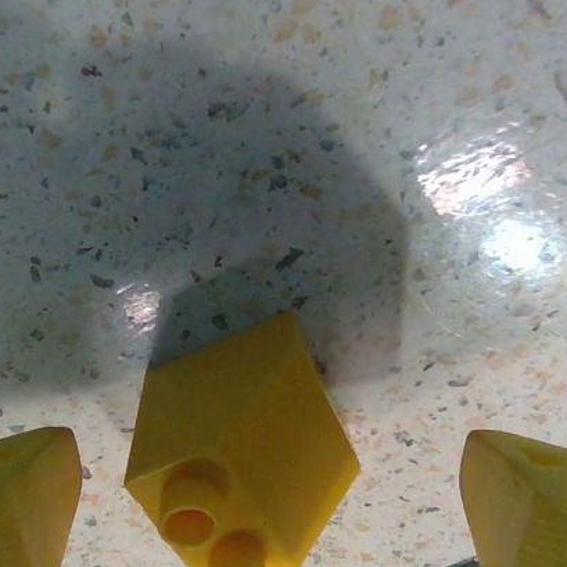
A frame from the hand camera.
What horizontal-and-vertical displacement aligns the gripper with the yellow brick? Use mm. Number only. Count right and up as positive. (-3, 10)
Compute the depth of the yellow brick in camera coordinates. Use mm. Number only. 83
